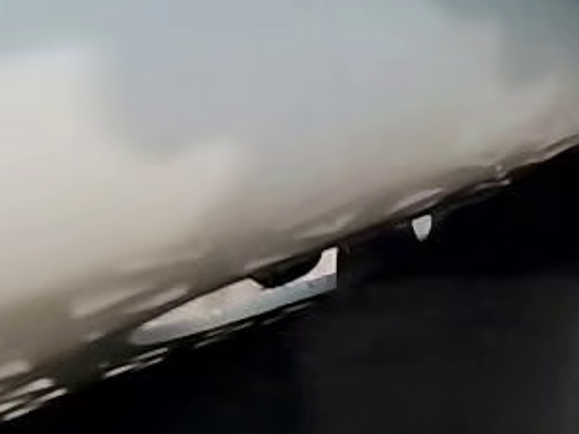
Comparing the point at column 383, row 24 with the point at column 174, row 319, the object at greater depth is the point at column 174, row 319.
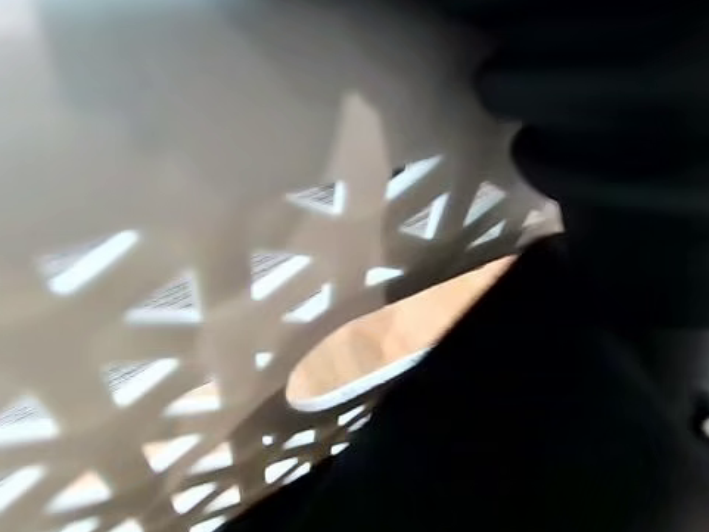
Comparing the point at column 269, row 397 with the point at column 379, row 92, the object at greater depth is the point at column 269, row 397.
